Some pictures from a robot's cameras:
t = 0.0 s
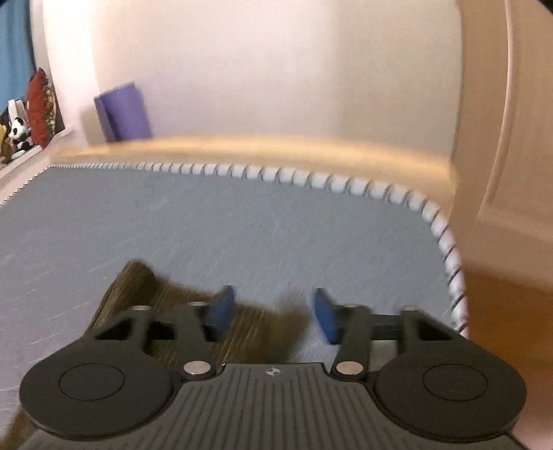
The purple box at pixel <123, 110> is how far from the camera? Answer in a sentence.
I'd say 35.2 inches.
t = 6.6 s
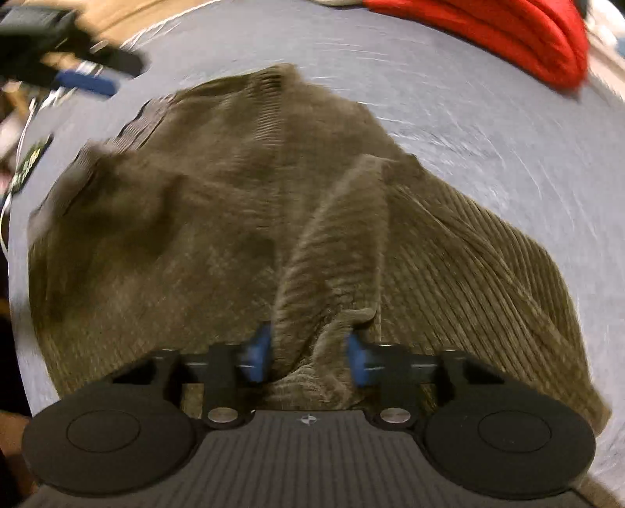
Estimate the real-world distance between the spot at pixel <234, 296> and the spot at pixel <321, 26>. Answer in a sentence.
It's about 27.8 inches.
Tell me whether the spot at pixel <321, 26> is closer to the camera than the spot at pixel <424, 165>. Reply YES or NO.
NO
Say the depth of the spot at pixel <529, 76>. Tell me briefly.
Somewhere near 17.6 inches.
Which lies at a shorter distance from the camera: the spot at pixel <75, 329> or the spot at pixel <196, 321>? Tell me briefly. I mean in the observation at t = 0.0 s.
The spot at pixel <196, 321>.
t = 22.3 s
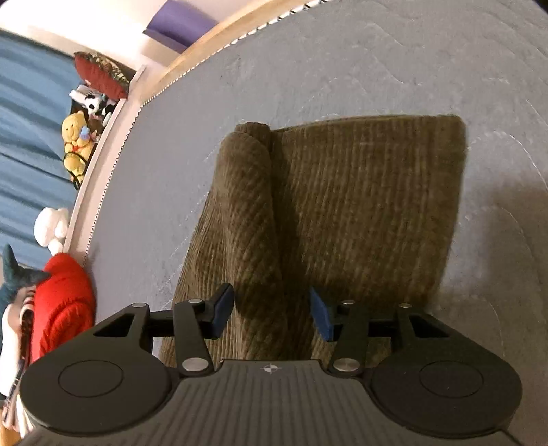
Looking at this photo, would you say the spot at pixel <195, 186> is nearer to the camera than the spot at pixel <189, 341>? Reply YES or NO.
NO
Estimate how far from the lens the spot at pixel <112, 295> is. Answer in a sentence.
It's roughly 25.7 inches from the lens.
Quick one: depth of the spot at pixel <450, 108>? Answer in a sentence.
It's 7.0 inches away.
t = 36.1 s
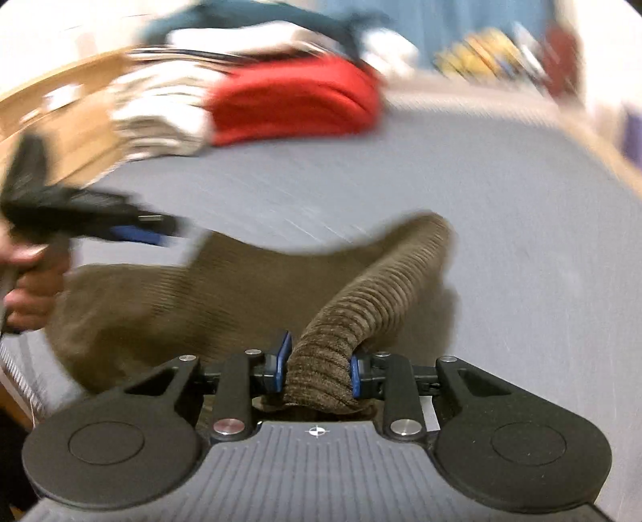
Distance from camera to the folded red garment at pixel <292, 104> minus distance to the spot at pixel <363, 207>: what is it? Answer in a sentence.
The folded red garment at pixel <292, 104> sits 7.4 inches further back.
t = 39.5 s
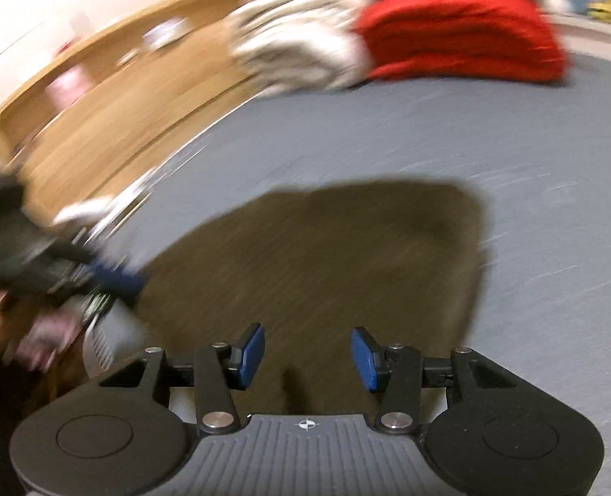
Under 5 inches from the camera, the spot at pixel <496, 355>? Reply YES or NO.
NO
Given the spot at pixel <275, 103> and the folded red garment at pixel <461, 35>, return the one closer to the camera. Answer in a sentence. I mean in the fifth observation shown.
It's the folded red garment at pixel <461, 35>.
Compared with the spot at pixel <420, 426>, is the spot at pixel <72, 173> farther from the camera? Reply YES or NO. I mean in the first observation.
YES
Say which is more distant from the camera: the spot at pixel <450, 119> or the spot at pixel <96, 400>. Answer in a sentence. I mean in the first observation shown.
The spot at pixel <450, 119> is farther.
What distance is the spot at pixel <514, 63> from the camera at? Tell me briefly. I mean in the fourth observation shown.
41.4 inches from the camera.
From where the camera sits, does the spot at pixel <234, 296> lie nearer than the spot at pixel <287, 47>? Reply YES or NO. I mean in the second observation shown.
YES
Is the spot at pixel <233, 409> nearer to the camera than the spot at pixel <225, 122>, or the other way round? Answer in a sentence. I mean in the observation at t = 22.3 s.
I'd say the spot at pixel <233, 409>.
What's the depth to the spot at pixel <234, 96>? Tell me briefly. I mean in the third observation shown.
Roughly 18.0 inches from the viewpoint.
